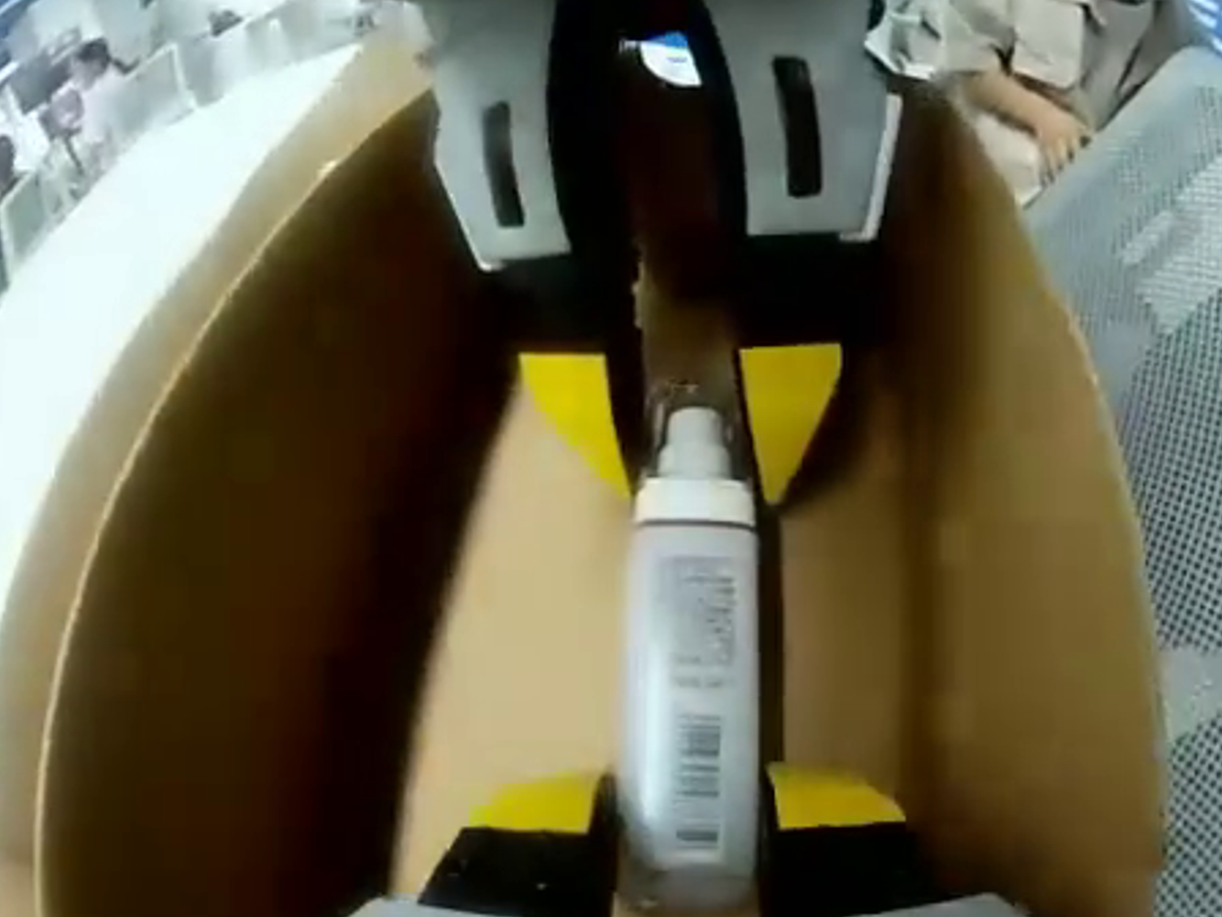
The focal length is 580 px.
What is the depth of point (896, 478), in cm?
16.4
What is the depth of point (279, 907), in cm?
8.9
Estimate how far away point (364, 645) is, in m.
0.14
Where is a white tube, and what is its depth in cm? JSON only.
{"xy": [686, 779], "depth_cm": 10.4}
